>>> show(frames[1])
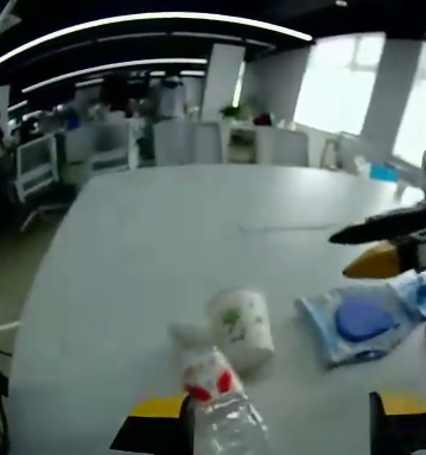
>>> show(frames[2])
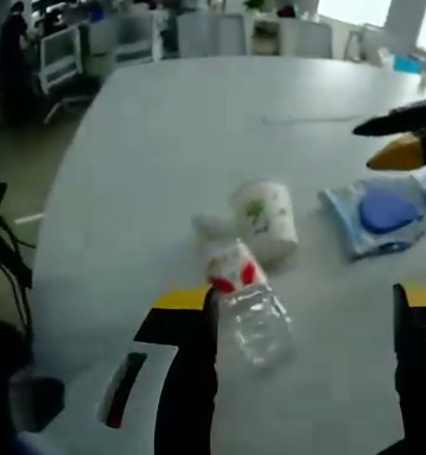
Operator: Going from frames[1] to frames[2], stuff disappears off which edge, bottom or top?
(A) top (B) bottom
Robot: A
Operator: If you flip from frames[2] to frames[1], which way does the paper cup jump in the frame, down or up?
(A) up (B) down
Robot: B
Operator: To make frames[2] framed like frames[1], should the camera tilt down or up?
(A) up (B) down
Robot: A
